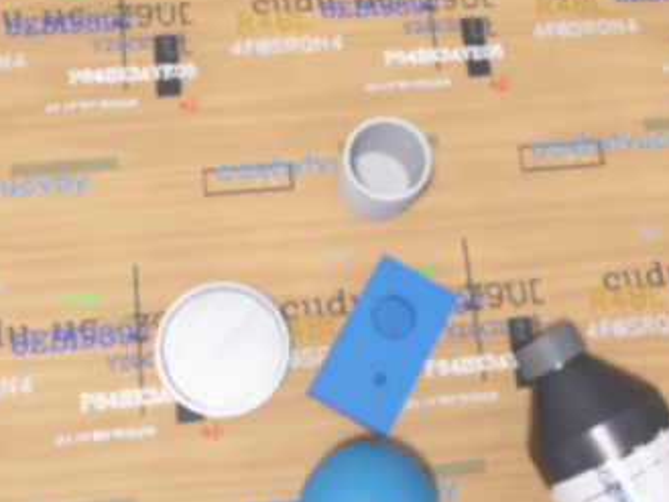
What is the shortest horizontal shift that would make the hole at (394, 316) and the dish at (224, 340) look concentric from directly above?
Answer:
about 0.076 metres
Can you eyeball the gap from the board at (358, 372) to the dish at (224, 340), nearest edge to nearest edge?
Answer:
about 0.012 metres
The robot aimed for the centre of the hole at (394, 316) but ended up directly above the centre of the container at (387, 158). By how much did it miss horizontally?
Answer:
about 0.064 metres
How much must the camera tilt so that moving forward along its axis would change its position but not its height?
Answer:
about 76°
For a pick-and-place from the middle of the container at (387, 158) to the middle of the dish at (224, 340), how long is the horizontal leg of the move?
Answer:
about 0.103 metres
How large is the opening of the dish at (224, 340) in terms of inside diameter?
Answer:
about 0.054 metres
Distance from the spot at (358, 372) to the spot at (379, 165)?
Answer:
about 0.099 metres
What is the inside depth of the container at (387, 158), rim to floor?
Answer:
about 0.039 metres
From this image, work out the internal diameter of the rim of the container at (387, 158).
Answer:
about 0.034 metres
